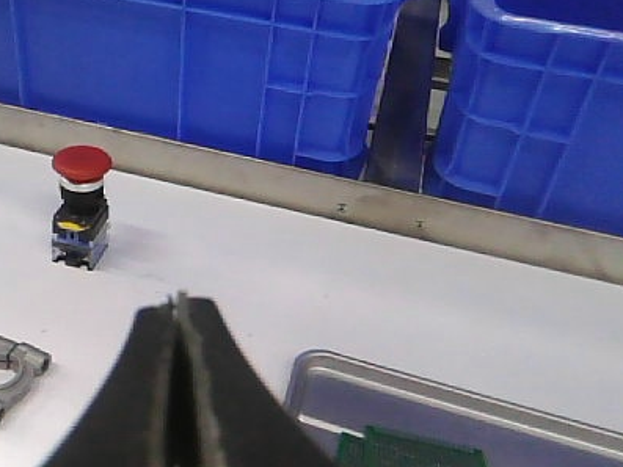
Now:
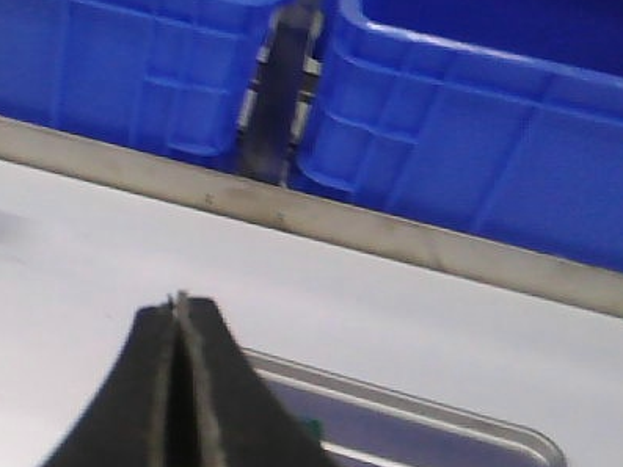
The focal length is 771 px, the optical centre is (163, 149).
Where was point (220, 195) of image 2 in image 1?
[353, 203]
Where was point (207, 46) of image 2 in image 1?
[336, 51]
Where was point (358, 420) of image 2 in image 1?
[522, 443]
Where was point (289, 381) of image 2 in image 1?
[438, 403]
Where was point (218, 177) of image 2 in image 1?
[350, 185]
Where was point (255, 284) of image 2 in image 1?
[397, 295]
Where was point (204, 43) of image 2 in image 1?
[333, 48]
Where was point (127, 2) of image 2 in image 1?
[252, 12]
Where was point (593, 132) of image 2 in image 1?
out of view
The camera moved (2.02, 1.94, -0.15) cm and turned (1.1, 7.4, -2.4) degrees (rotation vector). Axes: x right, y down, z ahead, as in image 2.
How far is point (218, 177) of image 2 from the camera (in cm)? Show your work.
Match in image 1: (350, 185)
Lens distortion: small
With the camera's turn undone = (350, 185) rotated by (-1.1, -7.4, 2.4) degrees = (245, 204)
Parallax in x = 245 - 218 = 27 px
Pixels from centre = 245 - 163 = 82 px
Depth = (focal length * move right - pixels from centre * move ahead) / parallax = (771 * 2.02 - 82 * (-0.15)) / 27 = (1557.42 - (-12.3)) / 27 = 1569.72 / 27 = 58.1 cm
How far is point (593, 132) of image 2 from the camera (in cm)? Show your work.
Match in image 1: out of view, so can't triangulate
Estimated depth ~ 51.3 cm
